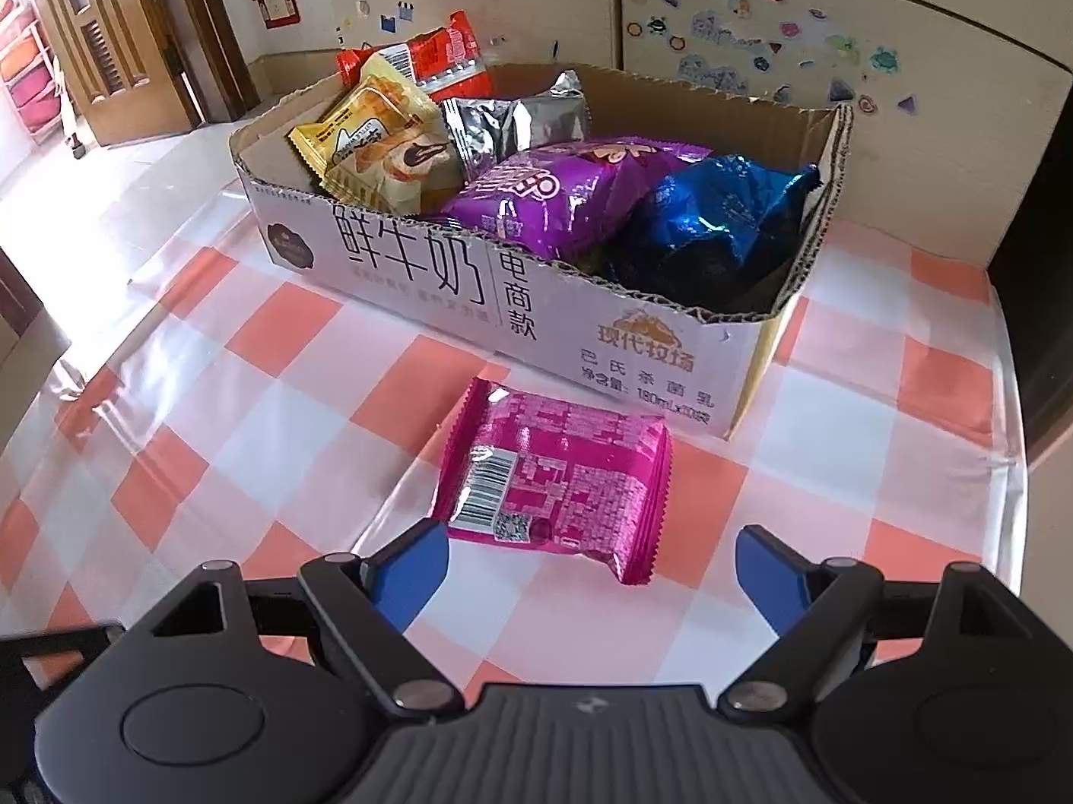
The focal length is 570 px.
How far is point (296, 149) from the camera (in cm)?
26.7
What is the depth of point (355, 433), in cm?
23.3
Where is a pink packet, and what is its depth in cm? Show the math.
Pixel: (534, 472)
Endpoints: (442, 457), (665, 505)
Apparent size = √((665 − 442)² + (505 − 457)²) = 228 px
True size ≈ 8.5 cm
Depth = focal length × true size / apparent size = 570 × 8.5 / 228 = 21.2 cm
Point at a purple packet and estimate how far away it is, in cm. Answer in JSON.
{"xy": [560, 201], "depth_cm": 20.7}
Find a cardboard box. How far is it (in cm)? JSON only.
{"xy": [648, 352], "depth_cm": 19.9}
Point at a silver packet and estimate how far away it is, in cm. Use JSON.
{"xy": [487, 132], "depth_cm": 25.7}
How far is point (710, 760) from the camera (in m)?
0.047
